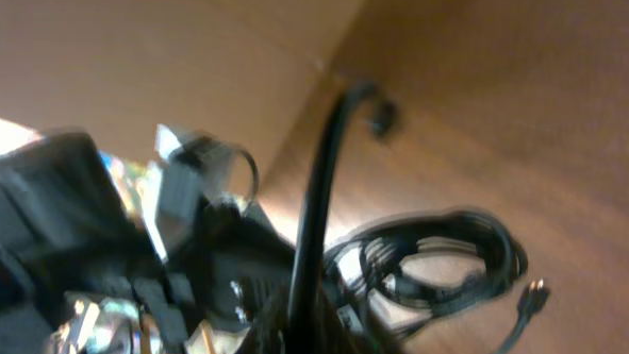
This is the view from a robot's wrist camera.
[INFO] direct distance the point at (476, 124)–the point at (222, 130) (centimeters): 55.5
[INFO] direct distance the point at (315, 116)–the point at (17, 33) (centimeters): 59.3
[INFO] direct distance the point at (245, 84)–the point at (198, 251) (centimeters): 65.9
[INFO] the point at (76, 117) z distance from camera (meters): 0.678
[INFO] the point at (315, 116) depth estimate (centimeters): 84.4
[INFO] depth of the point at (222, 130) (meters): 0.827
